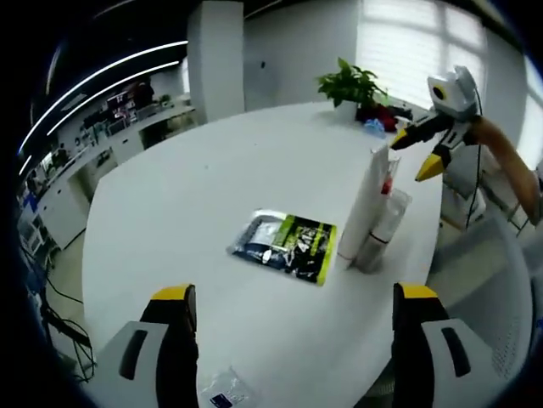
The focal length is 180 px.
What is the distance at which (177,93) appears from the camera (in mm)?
3385

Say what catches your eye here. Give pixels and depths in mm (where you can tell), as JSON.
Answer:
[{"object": "pink-banded bottle", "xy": [389, 182], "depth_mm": 197}, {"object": "clear bottle", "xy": [389, 223]}, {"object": "tall white tube", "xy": [369, 200], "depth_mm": 161}, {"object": "small clear packet", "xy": [225, 398]}, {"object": "potted plant", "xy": [352, 85], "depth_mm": 766}]

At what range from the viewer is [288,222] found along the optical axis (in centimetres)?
32.4

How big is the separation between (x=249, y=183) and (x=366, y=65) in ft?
7.84

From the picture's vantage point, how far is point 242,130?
742 millimetres

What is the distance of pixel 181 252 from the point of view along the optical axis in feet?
0.88

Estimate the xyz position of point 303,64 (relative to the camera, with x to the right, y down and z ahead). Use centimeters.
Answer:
(21.5, -217.0, 203.6)

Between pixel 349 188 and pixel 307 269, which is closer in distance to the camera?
pixel 307 269

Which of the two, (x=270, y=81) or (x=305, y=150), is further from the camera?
(x=270, y=81)

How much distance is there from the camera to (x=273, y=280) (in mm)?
241

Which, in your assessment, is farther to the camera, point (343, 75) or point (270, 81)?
point (270, 81)

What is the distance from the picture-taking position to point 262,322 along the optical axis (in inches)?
7.67

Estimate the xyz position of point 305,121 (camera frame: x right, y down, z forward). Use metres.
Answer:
(0.089, -0.465, 0.865)

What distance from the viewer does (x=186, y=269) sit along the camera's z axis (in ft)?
0.80

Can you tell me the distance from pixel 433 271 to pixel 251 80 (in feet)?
11.49

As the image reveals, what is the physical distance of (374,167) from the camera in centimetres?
13.7

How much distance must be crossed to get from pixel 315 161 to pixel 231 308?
1.411 ft

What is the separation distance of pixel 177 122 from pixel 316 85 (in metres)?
2.45
